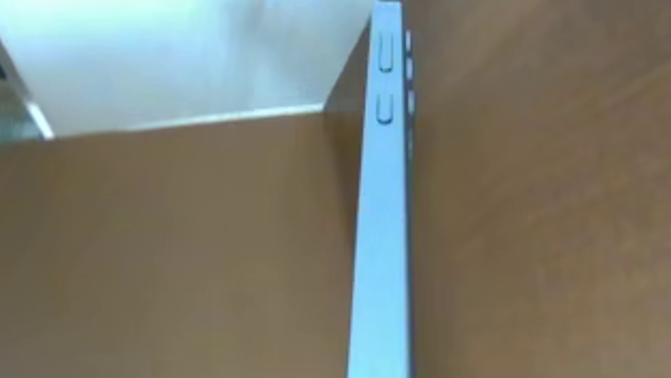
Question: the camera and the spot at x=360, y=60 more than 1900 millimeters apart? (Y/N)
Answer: N.

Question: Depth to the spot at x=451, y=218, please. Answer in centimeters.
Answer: Estimated at 60 centimeters.

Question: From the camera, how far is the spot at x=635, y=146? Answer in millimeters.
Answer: Its depth is about 352 millimeters.

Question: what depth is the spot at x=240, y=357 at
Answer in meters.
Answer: That's 0.90 meters.

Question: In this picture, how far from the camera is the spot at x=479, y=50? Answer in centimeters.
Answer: It's about 52 centimeters away.

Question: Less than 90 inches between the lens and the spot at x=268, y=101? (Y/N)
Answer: Y.

